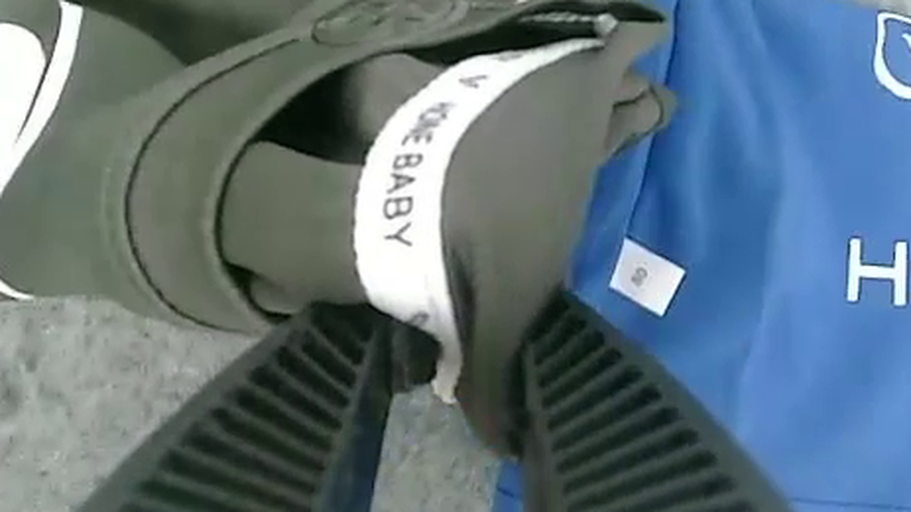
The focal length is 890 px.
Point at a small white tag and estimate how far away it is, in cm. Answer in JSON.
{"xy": [646, 276], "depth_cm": 23.0}
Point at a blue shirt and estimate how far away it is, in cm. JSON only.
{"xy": [817, 188], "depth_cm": 25.0}
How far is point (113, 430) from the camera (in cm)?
22.6
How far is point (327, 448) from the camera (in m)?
0.093
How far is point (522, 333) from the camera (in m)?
0.113
